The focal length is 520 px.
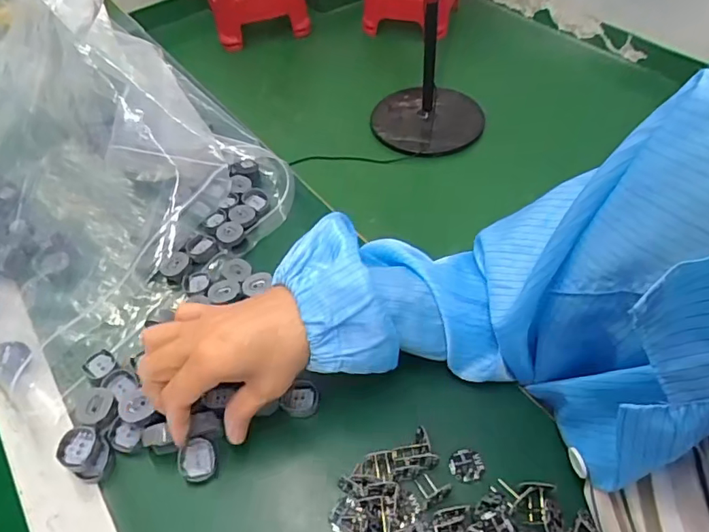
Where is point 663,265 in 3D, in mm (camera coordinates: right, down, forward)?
(151, 0, 253)

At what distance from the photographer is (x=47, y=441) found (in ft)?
1.280

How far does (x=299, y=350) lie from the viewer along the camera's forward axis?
0.337 m

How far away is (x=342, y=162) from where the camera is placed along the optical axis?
166.6 centimetres

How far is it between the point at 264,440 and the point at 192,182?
0.939 ft

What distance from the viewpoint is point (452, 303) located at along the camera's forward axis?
15.12 inches

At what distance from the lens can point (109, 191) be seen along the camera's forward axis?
0.589m

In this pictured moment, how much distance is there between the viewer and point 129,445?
382 millimetres

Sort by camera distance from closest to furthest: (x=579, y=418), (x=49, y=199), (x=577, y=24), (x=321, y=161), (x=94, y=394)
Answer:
1. (x=579, y=418)
2. (x=94, y=394)
3. (x=49, y=199)
4. (x=321, y=161)
5. (x=577, y=24)

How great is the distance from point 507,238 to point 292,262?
0.161 m

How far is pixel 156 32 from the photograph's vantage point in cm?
230.9

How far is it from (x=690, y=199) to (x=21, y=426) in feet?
1.522

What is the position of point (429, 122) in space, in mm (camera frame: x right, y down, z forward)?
(247, -471, 1699)

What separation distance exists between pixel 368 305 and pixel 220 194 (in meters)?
0.288

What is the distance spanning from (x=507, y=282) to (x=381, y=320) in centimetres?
10.4

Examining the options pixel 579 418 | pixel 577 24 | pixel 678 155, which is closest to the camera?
pixel 678 155

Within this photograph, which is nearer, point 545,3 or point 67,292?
point 67,292

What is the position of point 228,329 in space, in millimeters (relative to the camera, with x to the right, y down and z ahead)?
(-80, 41, 329)

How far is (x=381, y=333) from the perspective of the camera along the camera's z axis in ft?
1.110

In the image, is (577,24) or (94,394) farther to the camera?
(577,24)

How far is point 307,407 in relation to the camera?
0.398 meters

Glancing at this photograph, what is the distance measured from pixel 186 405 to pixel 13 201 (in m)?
0.374

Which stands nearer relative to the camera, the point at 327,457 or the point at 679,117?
the point at 679,117
